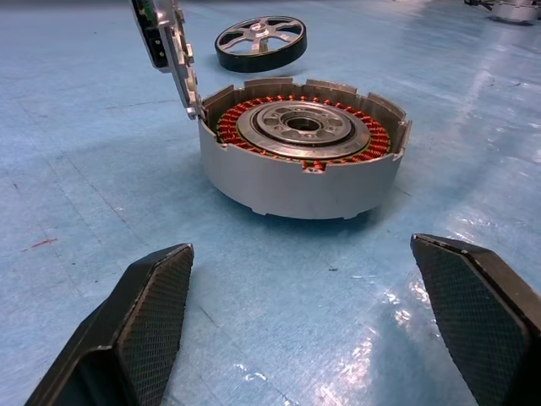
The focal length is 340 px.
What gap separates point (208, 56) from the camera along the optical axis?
0.318 metres

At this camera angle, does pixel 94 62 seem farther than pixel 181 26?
Yes

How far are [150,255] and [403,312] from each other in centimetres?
8.2

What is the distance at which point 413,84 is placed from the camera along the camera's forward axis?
11.60 inches

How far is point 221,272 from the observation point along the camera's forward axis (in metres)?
0.115

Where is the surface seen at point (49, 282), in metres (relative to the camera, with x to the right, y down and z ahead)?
(-0.071, 0.025, 0.105)

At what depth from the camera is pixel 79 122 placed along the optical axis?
0.181 meters

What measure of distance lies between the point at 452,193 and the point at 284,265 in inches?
4.02

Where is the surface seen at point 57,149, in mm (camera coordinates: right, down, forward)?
(-103, -26, 160)

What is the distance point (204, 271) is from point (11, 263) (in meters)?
0.063

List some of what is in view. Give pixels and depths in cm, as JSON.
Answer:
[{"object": "motor housing", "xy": [300, 169], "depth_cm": 11.1}]

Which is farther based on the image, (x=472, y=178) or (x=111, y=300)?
(x=472, y=178)

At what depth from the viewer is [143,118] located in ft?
0.629

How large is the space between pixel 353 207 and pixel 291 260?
3.0cm

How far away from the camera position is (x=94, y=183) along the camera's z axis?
0.473 ft

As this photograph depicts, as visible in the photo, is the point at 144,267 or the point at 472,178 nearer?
the point at 144,267

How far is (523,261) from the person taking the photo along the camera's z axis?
13.3 centimetres

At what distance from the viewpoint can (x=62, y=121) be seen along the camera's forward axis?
17.9 cm
